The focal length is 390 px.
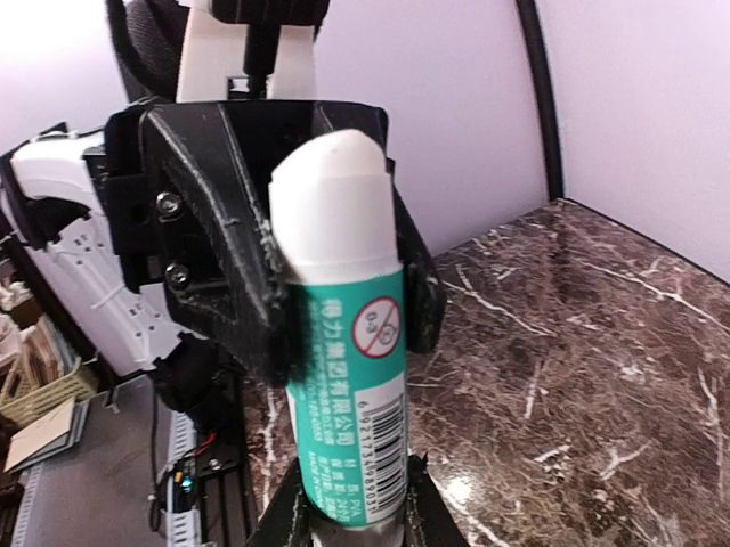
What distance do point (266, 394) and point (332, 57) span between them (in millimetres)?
519

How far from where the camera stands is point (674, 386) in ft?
1.075

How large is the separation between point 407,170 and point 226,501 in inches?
22.92

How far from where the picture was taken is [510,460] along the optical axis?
1.141 ft

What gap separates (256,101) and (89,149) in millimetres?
209

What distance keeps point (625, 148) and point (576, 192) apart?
0.607 ft

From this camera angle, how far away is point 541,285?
54.5cm

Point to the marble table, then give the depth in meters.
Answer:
[467, 494], 0.336 meters

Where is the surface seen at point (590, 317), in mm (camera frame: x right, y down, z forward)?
(319, 58, 461)

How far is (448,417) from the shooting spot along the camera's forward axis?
0.419m

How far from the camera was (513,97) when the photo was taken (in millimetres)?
661

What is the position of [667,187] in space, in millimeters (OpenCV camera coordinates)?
(505, -140, 478)

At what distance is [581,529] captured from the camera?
0.261 meters

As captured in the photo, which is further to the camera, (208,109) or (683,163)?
(683,163)

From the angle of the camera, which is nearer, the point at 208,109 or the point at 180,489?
the point at 208,109

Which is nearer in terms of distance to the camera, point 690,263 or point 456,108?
point 690,263

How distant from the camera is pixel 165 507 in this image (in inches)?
16.04

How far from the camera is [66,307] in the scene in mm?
584
